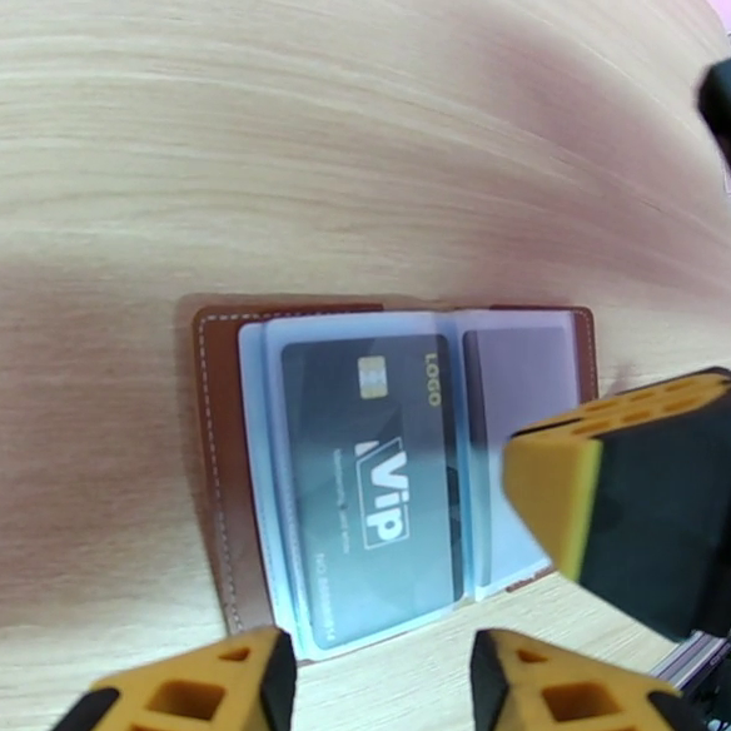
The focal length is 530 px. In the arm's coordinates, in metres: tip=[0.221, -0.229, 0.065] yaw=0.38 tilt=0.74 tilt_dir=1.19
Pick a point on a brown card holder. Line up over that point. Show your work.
Brown card holder: at (228, 518)
Where the gripper would land: (280, 578)
Error right in the picture ≈ -0.011 m
Error up in the picture ≈ 0.015 m
Picture right, in the arm's axes = (cos(yaw), sin(yaw)) = (cos(0.38), sin(0.38)) = (0.929, 0.371)
Picture up, in the arm's axes = (-sin(yaw), cos(yaw)) = (-0.371, 0.929)
Move = error right × picture right + error up × picture up = -0.011 × (0.929, 0.371) + 0.015 × (-0.371, 0.929) = (-0.016, 0.010) m
New position = tip + move = (0.221, -0.229) + (-0.016, 0.010) = (0.205, -0.219) m
Length of the move = √((-0.016)² + 0.010²) = 0.019 m
Lined up before moving (within 0.02 m)? 0.019 < 0.02, so yes
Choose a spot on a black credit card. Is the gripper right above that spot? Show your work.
Black credit card: at (367, 399)
Where the gripper would land: (280, 578)
Error right in the picture ≈ 0.024 m
Error up in the picture ≈ 0.047 m
Picture right, in the arm's axes = (cos(yaw), sin(yaw)) = (cos(0.38), sin(0.38)) = (0.929, 0.371)
Picture up, in the arm's axes = (-sin(yaw), cos(yaw)) = (-0.371, 0.929)
Move = error right × picture right + error up × picture up = 0.024 × (0.929, 0.371) + 0.047 × (-0.371, 0.929) = (0.005, 0.053) m
New position = tip + move = (0.221, -0.229) + (0.005, 0.053) = (0.226, -0.176) m
Length of the move = √(0.005² + 0.053²) = 0.053 m
Lined up (within 0.02 m)? 0.053 ≥ 0.02, so no
